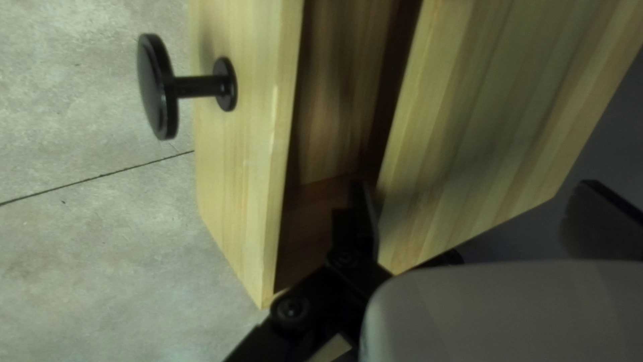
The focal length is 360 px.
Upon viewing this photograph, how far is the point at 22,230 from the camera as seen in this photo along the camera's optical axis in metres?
0.238

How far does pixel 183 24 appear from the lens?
0.737 ft

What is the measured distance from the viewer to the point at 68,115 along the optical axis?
0.713 ft

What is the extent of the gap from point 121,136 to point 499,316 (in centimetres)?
24.7

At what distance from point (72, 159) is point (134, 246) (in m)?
0.088

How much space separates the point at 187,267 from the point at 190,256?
0.044ft

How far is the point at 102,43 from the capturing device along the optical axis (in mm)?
208

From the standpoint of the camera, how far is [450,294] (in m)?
0.075

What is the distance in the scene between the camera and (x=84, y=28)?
7.86 inches

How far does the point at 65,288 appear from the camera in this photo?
276 millimetres

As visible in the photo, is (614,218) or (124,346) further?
(124,346)

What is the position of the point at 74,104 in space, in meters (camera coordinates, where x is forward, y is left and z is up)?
(0.216, 0.149, 0.047)

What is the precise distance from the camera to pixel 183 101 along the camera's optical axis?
0.250 m

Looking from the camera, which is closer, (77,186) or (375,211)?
(375,211)

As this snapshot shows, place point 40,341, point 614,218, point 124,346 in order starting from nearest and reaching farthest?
1. point 614,218
2. point 40,341
3. point 124,346

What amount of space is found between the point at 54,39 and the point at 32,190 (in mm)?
98

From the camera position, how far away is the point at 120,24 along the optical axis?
20.8 cm

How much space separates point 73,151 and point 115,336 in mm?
191

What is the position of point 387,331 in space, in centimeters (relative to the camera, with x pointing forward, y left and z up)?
(7.0, -1.3, -2.9)

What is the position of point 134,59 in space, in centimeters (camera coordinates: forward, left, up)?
(22.1, 11.6, 7.6)

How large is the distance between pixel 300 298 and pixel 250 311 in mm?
347

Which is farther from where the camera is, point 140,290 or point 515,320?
point 140,290

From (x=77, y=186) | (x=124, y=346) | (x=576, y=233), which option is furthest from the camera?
(x=124, y=346)
